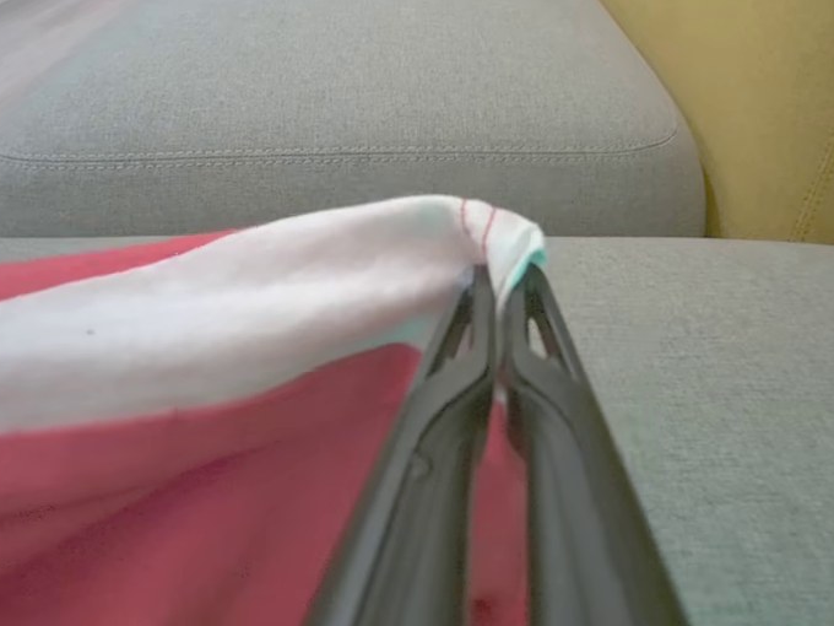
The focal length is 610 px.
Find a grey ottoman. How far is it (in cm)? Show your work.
Location: (374, 54)
Opposite edges: (61, 64), (644, 63)
Span in the image = √((644 − 61)² + (64 − 63)²) = 583 px
Physical span ≈ 49.3 cm
Depth = focal length × physical span ÷ span in the image = 610 × 49.3 ÷ 583 = 51.6 cm
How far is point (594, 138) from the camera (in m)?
0.450
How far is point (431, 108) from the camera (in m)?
0.446
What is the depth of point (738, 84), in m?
0.464
